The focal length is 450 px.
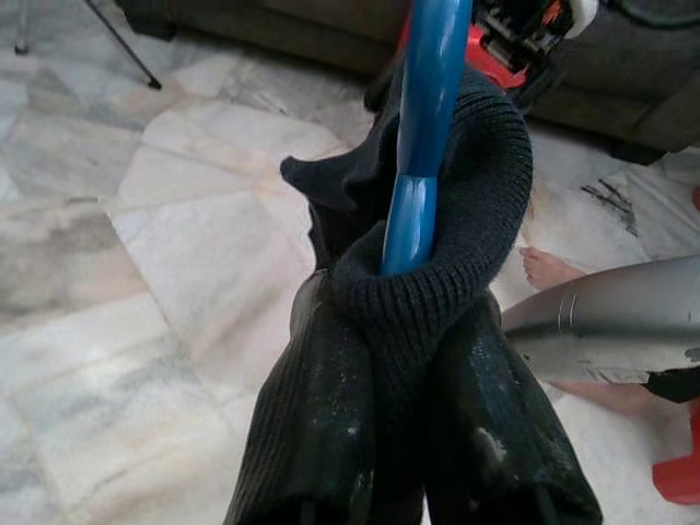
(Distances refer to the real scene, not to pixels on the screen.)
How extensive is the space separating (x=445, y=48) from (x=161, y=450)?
2.865ft

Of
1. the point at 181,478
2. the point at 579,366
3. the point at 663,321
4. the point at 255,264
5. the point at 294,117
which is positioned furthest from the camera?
the point at 294,117

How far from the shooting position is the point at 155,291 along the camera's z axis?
92.9 centimetres

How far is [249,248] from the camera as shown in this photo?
1.008 meters

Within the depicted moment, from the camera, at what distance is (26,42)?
131.1cm

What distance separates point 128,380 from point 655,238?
1.364 meters

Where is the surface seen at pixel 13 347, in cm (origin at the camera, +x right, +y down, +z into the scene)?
(-66.0, 16.6, 83.9)

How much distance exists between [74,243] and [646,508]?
128.9 cm

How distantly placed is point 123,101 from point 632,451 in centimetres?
151.1

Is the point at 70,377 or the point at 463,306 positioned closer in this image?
the point at 463,306

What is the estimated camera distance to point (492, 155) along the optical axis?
7.5 centimetres

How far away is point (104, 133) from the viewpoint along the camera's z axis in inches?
45.29

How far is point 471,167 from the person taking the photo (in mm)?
76

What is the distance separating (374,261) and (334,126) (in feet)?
4.357

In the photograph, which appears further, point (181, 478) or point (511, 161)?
point (181, 478)

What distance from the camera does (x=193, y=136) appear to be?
3.888 feet

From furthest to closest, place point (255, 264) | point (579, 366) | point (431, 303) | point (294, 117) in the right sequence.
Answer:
point (294, 117) → point (255, 264) → point (579, 366) → point (431, 303)

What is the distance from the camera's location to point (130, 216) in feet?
3.351

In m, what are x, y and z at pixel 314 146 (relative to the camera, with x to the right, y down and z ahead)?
(-0.123, -0.331, 1.272)

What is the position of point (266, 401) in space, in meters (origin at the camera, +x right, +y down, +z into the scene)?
(-0.012, 0.019, 0.060)

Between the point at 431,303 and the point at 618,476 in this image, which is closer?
the point at 431,303

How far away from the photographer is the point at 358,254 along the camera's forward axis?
7.8 cm

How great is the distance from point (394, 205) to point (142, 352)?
912 mm
